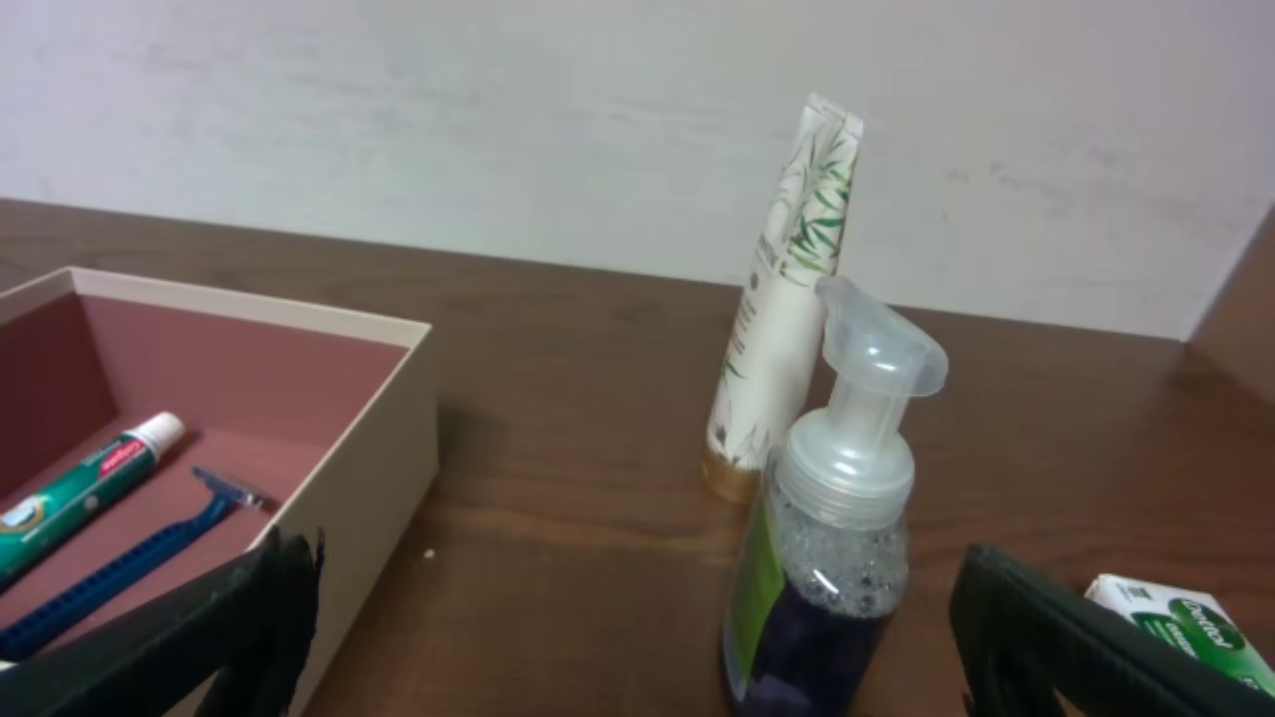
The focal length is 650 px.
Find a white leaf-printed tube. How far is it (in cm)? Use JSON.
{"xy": [771, 349], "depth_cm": 30.8}
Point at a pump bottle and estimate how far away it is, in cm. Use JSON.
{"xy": [821, 576], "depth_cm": 19.1}
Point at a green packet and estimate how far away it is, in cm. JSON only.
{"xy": [1180, 614], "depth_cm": 28.4}
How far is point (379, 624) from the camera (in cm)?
27.1
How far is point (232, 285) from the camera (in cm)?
50.8
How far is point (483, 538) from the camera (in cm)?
31.8
